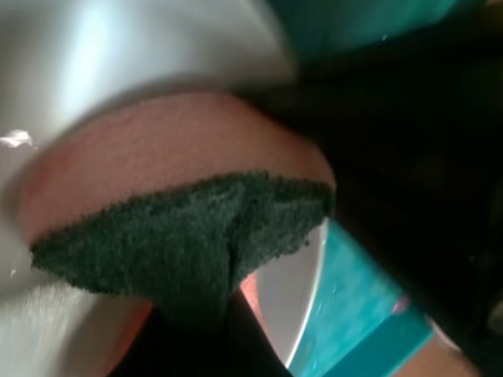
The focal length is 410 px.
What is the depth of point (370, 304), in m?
0.179
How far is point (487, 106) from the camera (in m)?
0.054
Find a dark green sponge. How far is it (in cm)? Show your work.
Pixel: (168, 248)
Endpoints: (173, 189), (207, 328)
Apparent span = √((207 − 173)² + (328 − 189)²) = 143 px
Physical span ≈ 2.4 cm
Depth = focal length × physical span / apparent span = 410 × 2.4 / 143 = 6.9 cm
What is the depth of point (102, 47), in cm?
7.7
